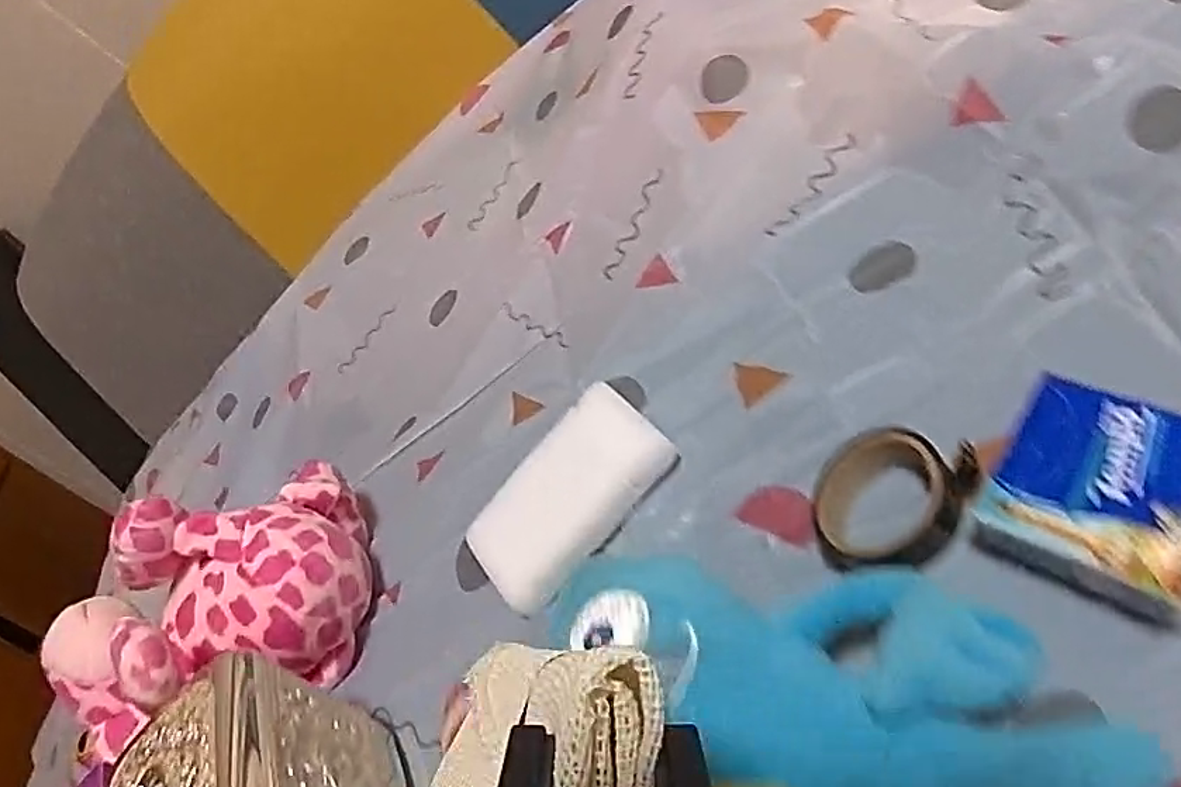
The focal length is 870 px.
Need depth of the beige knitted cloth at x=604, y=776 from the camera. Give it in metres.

0.114 m

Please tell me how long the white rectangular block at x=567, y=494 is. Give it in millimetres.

94 mm

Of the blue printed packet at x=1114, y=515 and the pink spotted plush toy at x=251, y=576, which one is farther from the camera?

the pink spotted plush toy

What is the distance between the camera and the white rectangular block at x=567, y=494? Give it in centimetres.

35.5 cm

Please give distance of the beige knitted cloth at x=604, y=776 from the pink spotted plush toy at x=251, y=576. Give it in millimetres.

316 mm

